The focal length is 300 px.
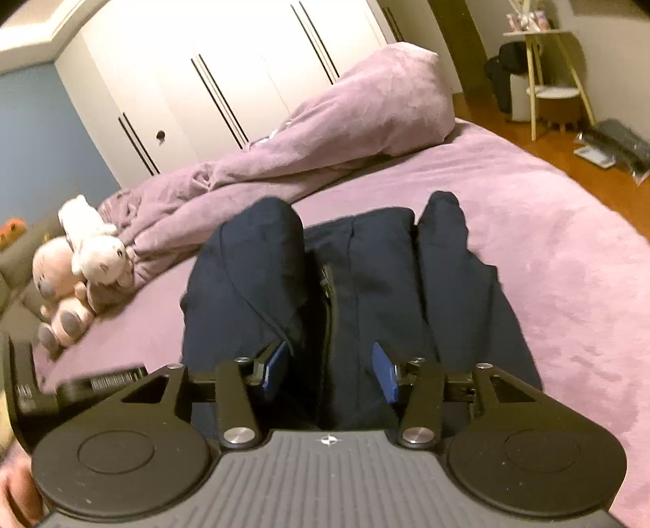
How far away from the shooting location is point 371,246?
234 mm

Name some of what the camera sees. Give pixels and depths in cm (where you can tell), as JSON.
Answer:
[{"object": "bed", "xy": [569, 260], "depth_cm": 24.4}, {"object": "navy jacket", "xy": [354, 284]}]

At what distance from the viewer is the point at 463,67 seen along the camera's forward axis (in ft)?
8.73

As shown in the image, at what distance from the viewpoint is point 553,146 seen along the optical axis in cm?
132.2

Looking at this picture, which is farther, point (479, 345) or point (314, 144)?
point (314, 144)

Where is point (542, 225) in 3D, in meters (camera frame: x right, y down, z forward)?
(0.261, -0.057, 0.300)

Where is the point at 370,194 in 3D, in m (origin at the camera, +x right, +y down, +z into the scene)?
(0.080, -0.148, 0.564)

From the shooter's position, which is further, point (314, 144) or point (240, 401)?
point (314, 144)

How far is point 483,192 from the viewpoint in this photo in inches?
15.93

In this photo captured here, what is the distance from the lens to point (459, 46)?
2.46 m

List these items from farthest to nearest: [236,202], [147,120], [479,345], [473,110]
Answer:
[473,110] > [147,120] > [236,202] > [479,345]

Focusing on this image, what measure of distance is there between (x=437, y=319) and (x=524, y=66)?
219.1cm

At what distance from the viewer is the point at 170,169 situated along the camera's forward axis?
2.15 m

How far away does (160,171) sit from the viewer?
7.026 ft

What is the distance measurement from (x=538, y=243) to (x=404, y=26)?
12.309 feet

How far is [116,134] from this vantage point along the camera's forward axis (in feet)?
6.18

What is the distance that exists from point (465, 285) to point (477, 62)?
3.38m

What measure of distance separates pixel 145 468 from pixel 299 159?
68.9cm
